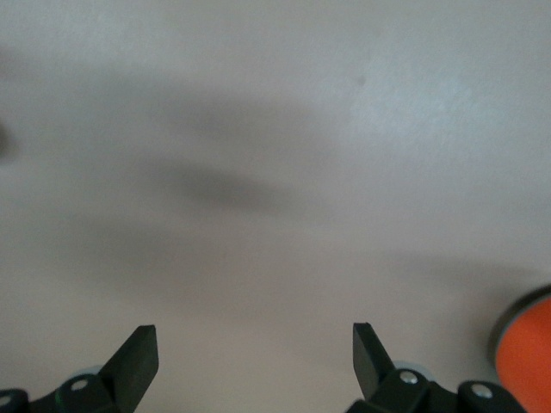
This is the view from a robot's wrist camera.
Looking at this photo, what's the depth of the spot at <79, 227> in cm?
41.0 centimetres
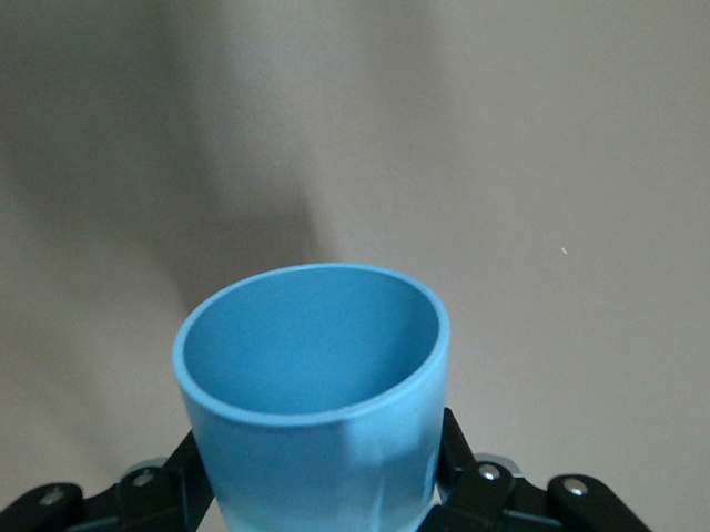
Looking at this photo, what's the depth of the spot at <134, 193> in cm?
21.7 centimetres
